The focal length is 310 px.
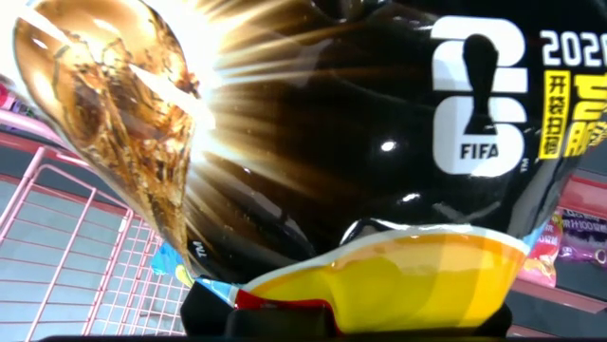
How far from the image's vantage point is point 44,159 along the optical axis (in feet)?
1.651

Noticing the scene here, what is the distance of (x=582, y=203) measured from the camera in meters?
0.348
